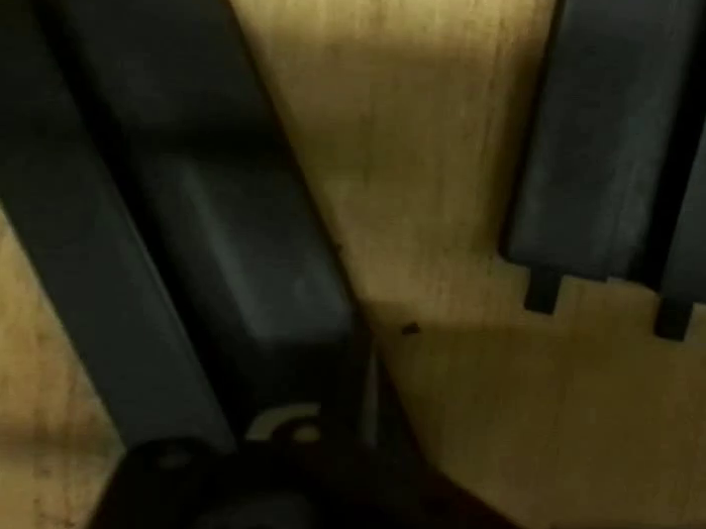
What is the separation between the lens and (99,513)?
0.100m

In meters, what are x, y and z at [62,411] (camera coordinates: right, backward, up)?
(-0.073, -0.199, -0.037)

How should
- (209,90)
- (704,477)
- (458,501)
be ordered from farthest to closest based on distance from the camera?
(704,477)
(209,90)
(458,501)

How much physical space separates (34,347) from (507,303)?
4.70 inches

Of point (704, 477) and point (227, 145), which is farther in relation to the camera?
point (704, 477)

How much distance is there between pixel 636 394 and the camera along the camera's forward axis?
0.622 feet

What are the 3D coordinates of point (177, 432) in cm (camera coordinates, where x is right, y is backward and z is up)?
(-4.1, -18.1, -4.0)

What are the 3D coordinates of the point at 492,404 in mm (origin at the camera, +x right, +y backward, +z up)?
(37, -192, -37)

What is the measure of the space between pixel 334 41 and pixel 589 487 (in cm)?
13.3

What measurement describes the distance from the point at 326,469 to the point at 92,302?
9.0 cm

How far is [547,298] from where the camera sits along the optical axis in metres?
0.184

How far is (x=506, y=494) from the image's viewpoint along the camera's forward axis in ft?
0.645

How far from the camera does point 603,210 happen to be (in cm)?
16.7

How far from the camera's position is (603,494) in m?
0.195

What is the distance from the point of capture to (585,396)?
0.190 meters

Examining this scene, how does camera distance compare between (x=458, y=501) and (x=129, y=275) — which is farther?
(x=129, y=275)

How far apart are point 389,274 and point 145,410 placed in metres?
0.066

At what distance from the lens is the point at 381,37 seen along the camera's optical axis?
177 mm

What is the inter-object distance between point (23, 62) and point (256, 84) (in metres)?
0.048

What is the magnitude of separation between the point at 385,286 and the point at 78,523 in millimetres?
102

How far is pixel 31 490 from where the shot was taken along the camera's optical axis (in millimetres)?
203

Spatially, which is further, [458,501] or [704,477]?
[704,477]

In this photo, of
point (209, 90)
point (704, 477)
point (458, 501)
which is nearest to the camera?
point (458, 501)
